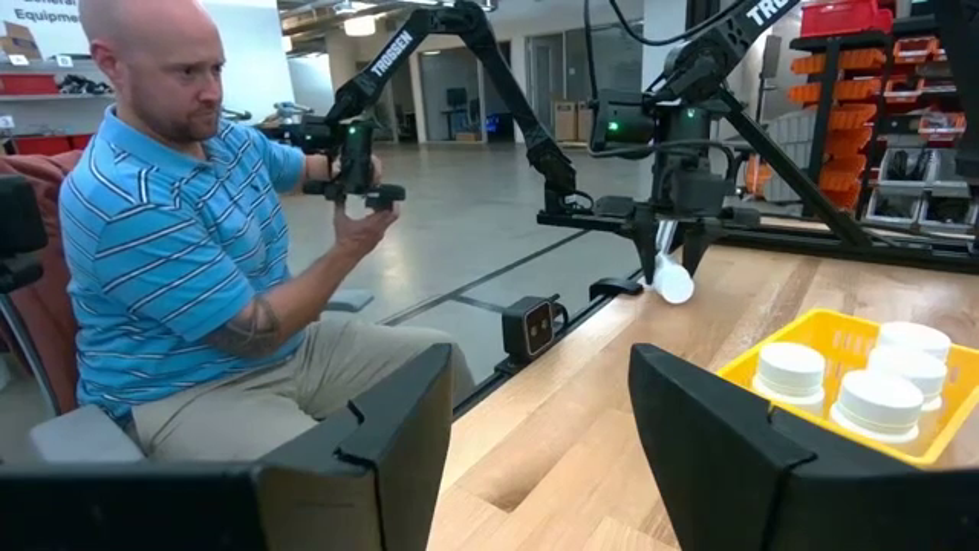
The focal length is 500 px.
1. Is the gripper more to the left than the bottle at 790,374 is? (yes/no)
Yes
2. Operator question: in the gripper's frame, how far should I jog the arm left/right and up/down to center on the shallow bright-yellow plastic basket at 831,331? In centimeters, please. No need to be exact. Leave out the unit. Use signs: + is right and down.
(26, 12)
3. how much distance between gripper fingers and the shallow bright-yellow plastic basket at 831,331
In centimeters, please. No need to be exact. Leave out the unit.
38
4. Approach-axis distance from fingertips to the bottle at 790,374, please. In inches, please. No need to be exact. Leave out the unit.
6
